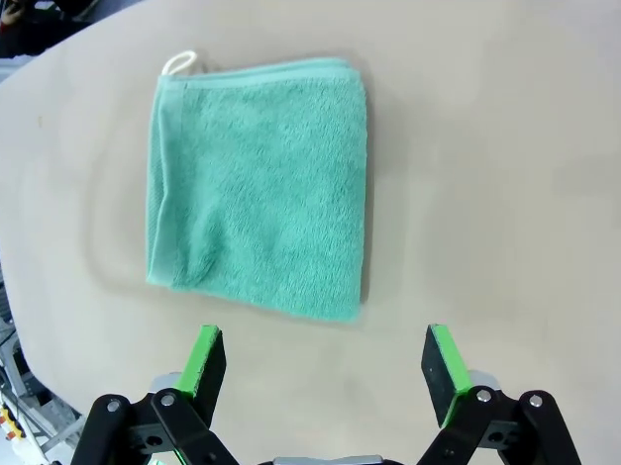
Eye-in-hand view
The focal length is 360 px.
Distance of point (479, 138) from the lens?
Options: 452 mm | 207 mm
207 mm
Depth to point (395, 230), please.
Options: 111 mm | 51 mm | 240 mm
240 mm
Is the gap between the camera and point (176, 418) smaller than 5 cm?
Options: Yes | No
No
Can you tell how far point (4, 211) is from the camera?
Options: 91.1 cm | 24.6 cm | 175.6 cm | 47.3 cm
47.3 cm
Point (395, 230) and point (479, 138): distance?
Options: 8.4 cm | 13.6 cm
8.4 cm
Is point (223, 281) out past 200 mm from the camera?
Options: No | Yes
Yes
